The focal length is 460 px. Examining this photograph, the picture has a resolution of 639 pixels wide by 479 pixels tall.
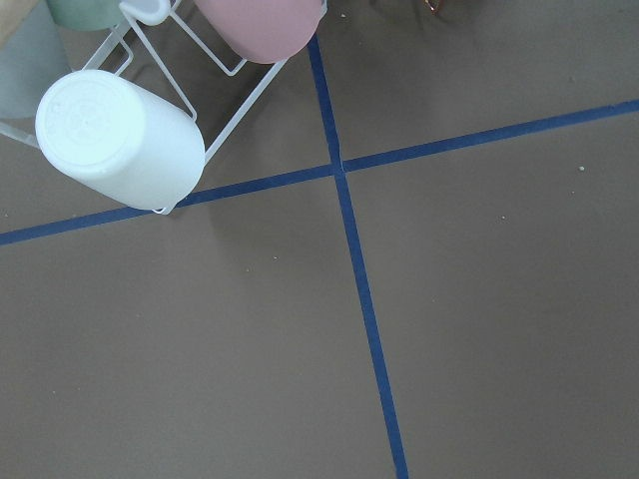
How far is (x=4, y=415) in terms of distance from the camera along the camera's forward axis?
1.310 ft

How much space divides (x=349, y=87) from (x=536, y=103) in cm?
15.7

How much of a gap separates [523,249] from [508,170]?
0.068 m

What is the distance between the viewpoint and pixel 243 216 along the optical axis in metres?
0.396

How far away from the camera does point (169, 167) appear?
0.896ft

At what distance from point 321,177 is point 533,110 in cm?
18.6

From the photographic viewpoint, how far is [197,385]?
393 mm

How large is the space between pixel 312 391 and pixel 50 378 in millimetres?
225

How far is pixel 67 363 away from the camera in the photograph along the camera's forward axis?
0.398 m

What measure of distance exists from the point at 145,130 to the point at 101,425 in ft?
0.922

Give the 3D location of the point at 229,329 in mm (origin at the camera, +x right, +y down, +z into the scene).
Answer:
(-77, 74, 394)

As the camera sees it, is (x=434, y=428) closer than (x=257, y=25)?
No

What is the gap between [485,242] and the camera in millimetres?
388

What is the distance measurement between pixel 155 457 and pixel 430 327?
0.845 ft

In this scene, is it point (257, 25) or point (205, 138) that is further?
point (205, 138)

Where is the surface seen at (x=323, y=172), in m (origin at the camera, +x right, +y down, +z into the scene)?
(0.003, -0.060, 0.394)

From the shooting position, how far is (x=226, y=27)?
11.82 inches

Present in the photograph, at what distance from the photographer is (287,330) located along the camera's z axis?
0.392 metres

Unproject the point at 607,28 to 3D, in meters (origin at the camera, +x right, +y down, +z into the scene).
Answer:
(0.242, -0.180, 0.388)

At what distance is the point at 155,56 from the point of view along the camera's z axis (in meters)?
0.322
